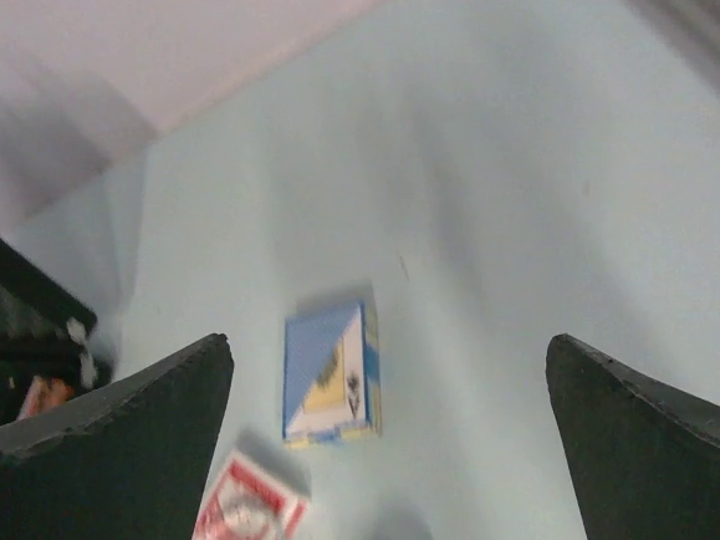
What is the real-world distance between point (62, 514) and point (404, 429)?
278 millimetres

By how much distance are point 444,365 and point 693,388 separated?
14.2cm

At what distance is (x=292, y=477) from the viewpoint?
0.358 meters

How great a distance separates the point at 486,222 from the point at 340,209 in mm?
127

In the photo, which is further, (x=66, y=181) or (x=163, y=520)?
(x=66, y=181)

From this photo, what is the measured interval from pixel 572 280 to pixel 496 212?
7.6 cm

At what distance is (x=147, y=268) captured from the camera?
1.715 ft

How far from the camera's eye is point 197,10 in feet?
1.774

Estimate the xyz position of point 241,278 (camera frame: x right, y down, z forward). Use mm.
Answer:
(-99, 7, 460)

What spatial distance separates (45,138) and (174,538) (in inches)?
25.04

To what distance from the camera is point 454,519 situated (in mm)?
300

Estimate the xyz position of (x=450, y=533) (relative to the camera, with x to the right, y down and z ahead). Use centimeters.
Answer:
(5.2, 15.0, 29.8)

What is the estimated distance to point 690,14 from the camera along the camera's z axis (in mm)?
380

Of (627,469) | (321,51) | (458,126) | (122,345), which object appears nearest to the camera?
(627,469)

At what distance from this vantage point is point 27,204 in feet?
2.263

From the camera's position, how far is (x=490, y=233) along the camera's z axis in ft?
1.222

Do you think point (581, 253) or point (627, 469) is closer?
point (627, 469)

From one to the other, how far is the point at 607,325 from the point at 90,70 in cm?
55.2

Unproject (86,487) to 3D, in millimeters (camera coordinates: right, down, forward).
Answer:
(-41, 33, 82)

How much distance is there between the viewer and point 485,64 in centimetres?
44.6

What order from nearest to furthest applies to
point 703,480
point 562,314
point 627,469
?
point 703,480, point 627,469, point 562,314

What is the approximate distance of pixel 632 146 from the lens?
13.91 inches

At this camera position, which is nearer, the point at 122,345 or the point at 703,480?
the point at 703,480
